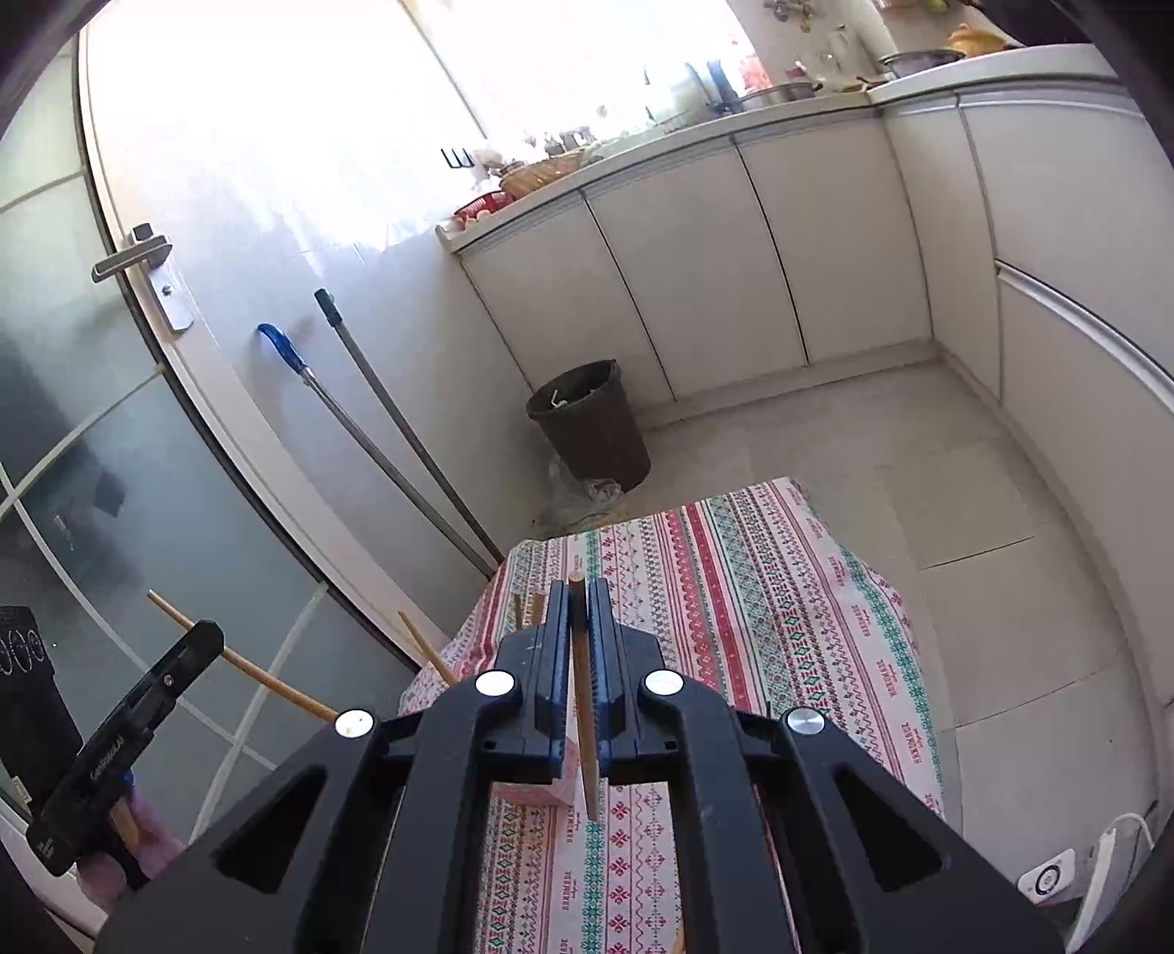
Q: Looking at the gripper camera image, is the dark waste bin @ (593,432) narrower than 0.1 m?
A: No
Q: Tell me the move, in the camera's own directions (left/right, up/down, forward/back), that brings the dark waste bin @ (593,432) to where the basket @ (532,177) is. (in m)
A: left by 0.162, then up by 0.719, then back by 0.042
